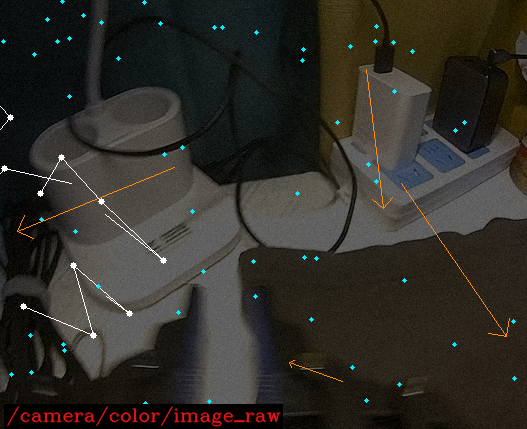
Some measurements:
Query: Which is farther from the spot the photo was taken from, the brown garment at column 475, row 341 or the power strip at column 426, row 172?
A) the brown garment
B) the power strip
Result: B
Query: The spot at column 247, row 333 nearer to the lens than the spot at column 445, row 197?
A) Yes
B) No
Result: A
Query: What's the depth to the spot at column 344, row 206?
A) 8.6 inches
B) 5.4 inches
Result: A
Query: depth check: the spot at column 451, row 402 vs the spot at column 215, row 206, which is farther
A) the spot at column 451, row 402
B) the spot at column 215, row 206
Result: B
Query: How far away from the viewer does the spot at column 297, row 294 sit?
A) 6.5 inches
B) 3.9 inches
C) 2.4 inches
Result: A
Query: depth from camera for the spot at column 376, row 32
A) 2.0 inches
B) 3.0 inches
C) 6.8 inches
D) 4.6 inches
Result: C
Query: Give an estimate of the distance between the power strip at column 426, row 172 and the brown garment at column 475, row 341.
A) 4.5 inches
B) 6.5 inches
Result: A
